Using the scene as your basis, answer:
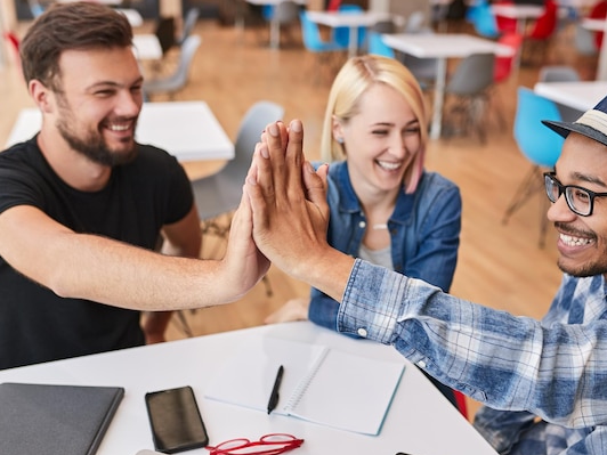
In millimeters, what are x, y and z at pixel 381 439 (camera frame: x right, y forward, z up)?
(157, 1338, -426)

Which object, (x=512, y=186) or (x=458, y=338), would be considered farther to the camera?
(x=512, y=186)

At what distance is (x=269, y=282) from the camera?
3893 millimetres

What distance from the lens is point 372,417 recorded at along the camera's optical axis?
4.57 feet

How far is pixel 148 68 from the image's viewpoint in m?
9.93

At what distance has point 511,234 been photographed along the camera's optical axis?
15.2 ft

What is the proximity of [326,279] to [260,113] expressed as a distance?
2594 mm

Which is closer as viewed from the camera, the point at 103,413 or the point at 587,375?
the point at 587,375

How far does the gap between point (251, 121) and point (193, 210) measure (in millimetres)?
1461

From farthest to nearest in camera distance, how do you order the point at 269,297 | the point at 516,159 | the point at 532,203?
the point at 516,159 > the point at 532,203 > the point at 269,297

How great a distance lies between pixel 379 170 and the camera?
203 cm

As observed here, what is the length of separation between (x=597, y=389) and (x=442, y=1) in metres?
13.6

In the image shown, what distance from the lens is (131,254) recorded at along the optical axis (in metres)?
1.49

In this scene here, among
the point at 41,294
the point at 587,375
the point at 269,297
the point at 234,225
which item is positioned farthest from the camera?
the point at 269,297

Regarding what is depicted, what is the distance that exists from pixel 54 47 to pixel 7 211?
553 mm

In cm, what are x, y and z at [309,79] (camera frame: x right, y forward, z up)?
(9, 942, 209)

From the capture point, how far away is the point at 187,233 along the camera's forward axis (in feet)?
7.59

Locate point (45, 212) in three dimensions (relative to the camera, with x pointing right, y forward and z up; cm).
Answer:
(-66, 173, 4)

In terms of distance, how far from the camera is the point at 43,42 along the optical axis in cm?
192

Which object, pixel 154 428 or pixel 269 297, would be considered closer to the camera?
pixel 154 428

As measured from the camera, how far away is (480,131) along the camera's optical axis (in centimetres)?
701

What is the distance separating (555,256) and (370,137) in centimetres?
270

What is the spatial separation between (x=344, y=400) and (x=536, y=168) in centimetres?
426
